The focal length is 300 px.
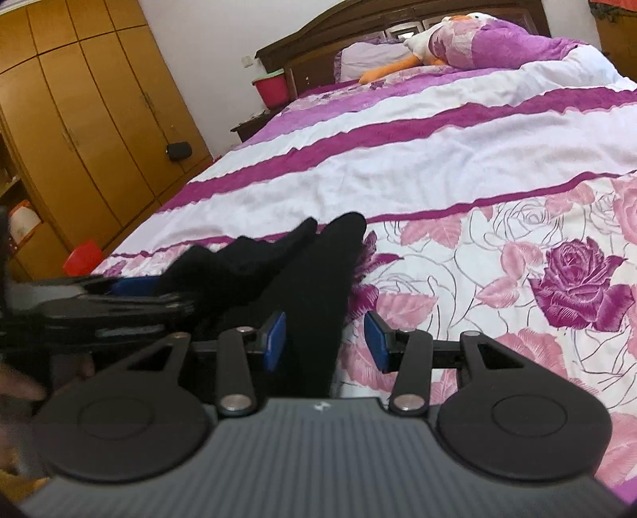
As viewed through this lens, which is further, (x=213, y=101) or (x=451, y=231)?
(x=213, y=101)

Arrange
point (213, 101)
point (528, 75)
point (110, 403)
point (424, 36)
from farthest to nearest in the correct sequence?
point (213, 101) > point (424, 36) > point (528, 75) > point (110, 403)

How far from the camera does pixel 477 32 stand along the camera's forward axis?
0.71m

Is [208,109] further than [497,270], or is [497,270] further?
[208,109]

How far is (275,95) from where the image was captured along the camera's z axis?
6.334ft

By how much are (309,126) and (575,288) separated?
98.9cm

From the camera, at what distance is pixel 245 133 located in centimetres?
200.7

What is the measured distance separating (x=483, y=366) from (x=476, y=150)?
360mm

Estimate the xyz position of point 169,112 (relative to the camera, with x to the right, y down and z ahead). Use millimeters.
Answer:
(-1383, -1208, 2205)

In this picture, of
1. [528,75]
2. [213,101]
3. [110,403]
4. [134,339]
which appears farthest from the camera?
[213,101]

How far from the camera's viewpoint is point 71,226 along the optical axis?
1.42 meters

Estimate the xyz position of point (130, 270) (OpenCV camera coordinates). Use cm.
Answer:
(-39.9, 4.9, 52.2)

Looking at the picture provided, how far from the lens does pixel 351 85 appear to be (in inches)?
57.82

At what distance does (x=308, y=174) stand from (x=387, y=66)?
123.4 centimetres

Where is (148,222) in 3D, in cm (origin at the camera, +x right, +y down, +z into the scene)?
(-52.9, -7.2, 78.8)

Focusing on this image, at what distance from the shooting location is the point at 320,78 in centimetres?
182.2

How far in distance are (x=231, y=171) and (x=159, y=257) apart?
18.01 inches

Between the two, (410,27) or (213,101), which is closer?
(410,27)

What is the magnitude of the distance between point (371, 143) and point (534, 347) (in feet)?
1.50

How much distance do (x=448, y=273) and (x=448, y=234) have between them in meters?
0.05

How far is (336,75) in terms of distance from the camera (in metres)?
1.75

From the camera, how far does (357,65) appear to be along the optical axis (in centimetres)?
161.9

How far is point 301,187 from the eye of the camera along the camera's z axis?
461 millimetres
